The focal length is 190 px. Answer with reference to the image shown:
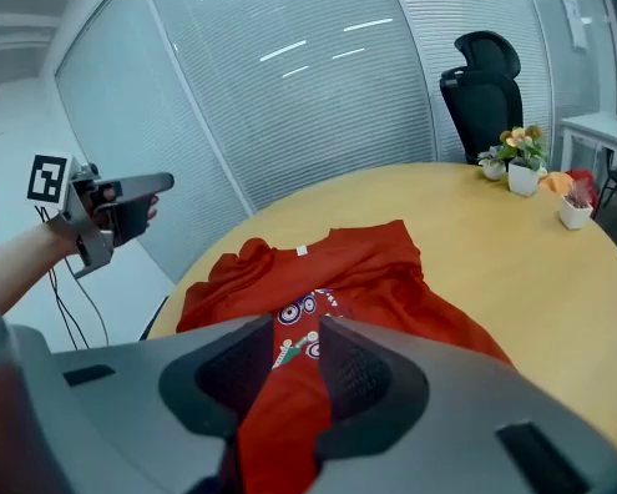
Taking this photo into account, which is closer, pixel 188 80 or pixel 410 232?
pixel 410 232

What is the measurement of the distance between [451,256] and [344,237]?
0.20 metres

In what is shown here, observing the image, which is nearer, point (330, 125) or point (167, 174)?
point (167, 174)

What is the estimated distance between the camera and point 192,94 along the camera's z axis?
641mm

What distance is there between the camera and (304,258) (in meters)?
0.36

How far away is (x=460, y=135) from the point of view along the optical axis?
0.66 metres

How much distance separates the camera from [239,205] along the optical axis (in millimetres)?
1029

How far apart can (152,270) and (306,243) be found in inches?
64.15

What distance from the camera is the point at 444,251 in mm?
278

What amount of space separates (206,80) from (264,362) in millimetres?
1094

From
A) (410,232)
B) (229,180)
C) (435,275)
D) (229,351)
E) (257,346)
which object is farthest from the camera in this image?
(229,180)

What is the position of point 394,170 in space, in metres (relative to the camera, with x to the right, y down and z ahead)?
(0.305, -0.262, 0.593)

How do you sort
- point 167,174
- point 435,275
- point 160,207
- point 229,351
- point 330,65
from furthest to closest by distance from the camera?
1. point 160,207
2. point 330,65
3. point 435,275
4. point 167,174
5. point 229,351

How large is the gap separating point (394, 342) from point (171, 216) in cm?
140.7

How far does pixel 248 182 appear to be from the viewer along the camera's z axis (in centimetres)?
95.2

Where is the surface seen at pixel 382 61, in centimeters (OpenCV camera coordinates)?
(34.4, -80.7, 57.4)

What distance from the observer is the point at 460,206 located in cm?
34.0

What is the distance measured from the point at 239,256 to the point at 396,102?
3.103 feet

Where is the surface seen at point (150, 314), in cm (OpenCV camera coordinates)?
(-135.5, 63.2, 130.2)

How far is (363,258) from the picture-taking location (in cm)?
29.0

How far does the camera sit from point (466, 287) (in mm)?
218

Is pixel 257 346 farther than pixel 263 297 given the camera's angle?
No
